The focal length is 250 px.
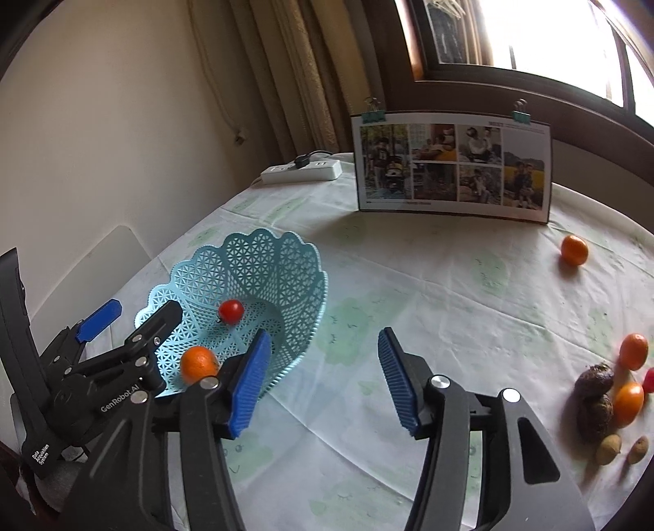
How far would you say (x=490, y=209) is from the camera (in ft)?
0.93

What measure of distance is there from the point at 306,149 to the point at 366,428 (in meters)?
0.85

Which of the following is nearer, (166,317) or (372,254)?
(166,317)

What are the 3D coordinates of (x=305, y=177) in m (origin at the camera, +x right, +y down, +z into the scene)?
(-0.041, -0.193, 0.505)

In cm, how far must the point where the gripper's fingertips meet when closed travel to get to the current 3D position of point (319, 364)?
8.6

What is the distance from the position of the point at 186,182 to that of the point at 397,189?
673 millimetres

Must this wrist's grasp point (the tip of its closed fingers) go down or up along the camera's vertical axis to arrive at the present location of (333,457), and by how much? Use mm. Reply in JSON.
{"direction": "down", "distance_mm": 97}

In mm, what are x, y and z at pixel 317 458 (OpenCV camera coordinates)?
(-5, 136, 142)

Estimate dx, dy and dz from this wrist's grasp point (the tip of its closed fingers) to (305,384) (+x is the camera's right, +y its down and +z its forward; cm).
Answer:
(-1.7, 5.8, 6.2)

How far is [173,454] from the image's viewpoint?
0.496 ft

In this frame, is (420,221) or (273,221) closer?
(420,221)

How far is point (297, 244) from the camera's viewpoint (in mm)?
248

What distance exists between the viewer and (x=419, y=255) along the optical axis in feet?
0.89

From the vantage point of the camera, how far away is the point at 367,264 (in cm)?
28.0

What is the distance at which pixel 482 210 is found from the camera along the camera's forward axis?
0.29 meters

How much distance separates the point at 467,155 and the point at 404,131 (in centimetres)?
9.0

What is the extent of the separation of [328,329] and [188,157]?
74.2cm

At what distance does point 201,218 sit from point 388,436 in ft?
2.72

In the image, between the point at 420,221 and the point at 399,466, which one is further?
the point at 420,221

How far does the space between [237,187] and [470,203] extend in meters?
0.77

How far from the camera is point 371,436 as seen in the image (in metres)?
0.15

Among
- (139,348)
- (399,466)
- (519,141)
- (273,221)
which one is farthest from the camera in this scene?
(273,221)

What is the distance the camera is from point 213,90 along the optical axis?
2.026ft

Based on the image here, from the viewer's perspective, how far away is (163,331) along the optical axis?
13.2cm

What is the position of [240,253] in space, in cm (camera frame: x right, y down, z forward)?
(-10.1, -1.9, 28.9)

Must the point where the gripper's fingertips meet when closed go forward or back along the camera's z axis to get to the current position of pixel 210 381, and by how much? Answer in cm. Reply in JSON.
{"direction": "back", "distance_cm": 5.6}

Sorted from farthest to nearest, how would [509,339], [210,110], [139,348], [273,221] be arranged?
[210,110], [273,221], [509,339], [139,348]
